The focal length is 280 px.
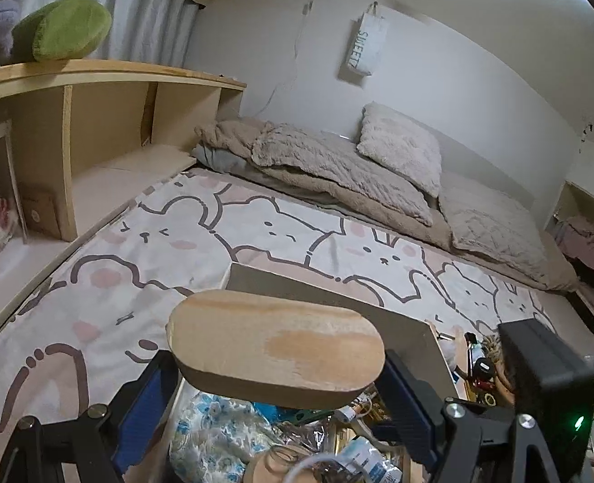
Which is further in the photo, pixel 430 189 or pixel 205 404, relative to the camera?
pixel 430 189

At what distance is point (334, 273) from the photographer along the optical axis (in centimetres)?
57.7

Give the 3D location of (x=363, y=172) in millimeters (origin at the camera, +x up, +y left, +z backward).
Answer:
(238, -229, -916)

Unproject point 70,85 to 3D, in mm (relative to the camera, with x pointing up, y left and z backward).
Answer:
(222, 284, -230)

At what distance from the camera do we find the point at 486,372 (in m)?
0.383

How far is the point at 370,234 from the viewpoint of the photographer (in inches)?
31.35

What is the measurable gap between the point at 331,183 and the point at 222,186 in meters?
0.342

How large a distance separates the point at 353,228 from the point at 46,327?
2.455 ft

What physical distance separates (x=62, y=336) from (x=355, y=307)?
1.129 feet

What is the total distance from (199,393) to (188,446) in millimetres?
42

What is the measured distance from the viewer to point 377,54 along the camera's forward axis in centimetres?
94.9

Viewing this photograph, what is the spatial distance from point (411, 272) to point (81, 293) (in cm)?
71.1

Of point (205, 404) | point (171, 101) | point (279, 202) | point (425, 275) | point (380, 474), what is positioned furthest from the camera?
point (171, 101)

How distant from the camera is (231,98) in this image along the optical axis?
3.751 ft

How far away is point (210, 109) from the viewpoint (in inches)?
33.99

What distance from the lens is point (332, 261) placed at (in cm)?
61.2

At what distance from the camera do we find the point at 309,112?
118.6cm

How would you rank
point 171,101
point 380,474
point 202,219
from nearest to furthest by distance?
point 380,474
point 202,219
point 171,101

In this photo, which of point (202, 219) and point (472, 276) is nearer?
point (202, 219)

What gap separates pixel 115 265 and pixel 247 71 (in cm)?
111.3

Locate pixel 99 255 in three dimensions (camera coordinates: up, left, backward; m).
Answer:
(-0.013, 0.299, -0.345)

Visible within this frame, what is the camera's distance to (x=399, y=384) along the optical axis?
0.083m

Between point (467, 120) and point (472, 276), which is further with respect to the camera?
point (467, 120)
